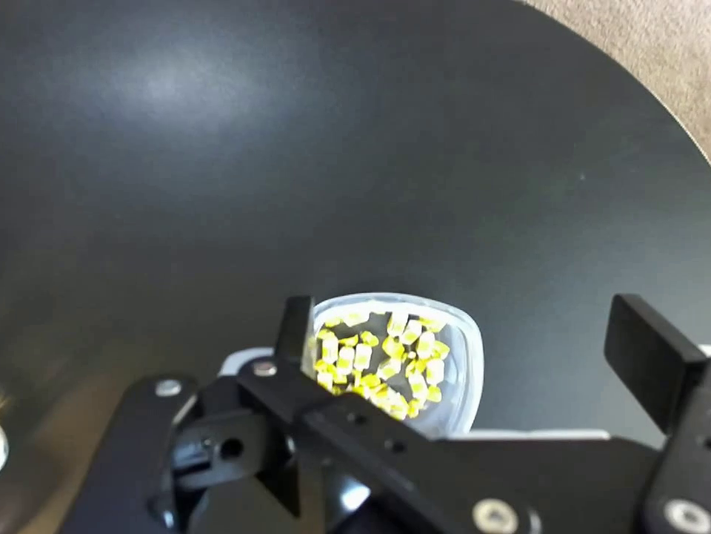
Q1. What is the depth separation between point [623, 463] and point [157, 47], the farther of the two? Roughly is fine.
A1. 36 cm

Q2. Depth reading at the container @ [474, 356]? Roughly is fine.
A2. 50 cm

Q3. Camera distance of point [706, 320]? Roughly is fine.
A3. 55 cm

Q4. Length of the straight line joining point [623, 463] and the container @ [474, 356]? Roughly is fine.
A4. 42 cm

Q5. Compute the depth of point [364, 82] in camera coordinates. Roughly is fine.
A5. 47 cm

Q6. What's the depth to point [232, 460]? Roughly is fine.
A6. 12 cm

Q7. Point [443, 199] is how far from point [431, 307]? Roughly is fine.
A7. 10 cm

